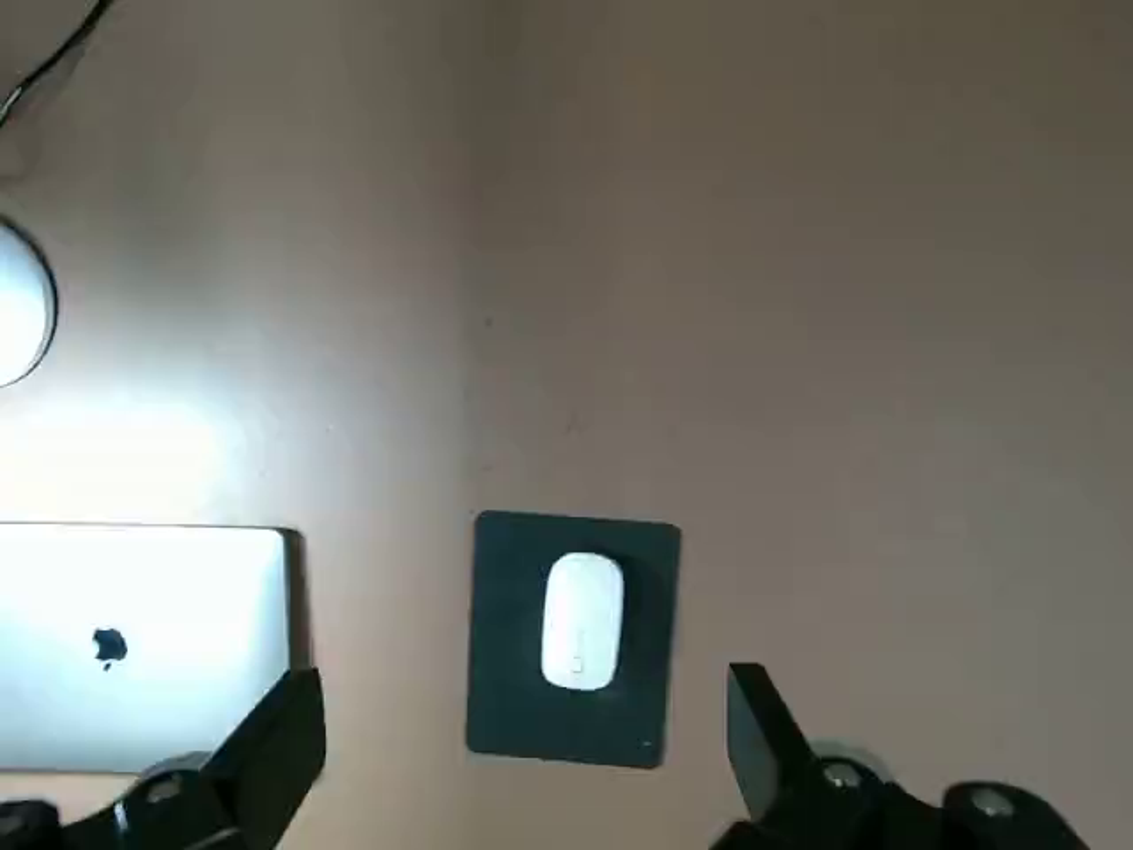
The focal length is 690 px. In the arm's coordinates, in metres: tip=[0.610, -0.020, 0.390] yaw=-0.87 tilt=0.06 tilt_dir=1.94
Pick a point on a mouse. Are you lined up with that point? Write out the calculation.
Mouse: at (585, 602)
Spot straight below the gripper: (589, 451)
Gap right in the image ≈ -0.004 m
Gap up in the image ≈ -0.115 m
Image right, in the arm's axes = (cos(yaw), sin(yaw)) = (cos(-0.87), sin(-0.87)) = (0.645, -0.764)
Image up, in the arm's axes = (-sin(yaw), cos(yaw)) = (0.764, 0.645)
Move = gap right × image right + gap up × image up = -0.004 × (0.645, -0.764) + (-0.115) × (0.764, 0.645) = (-0.090, -0.071) m
Goal = tip + move = (0.610, -0.020) + (-0.090, -0.071) = (0.520, -0.091) m
Distance to move = √((-0.090)² + (-0.071)²) = 0.115 m
Lined up (within 0.02 m)? 0.115 ≥ 0.02, so no
